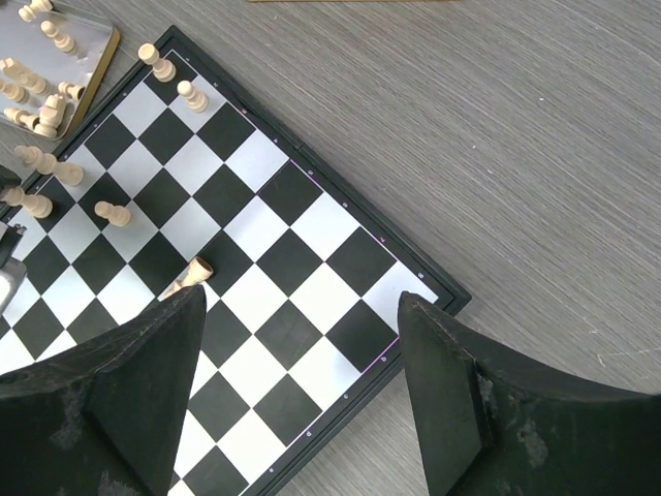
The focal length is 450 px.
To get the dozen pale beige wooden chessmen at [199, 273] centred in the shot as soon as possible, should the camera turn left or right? Left
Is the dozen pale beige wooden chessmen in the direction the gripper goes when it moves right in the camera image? No
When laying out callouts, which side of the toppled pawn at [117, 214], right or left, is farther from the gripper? Left
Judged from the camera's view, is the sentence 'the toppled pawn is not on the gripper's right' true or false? True
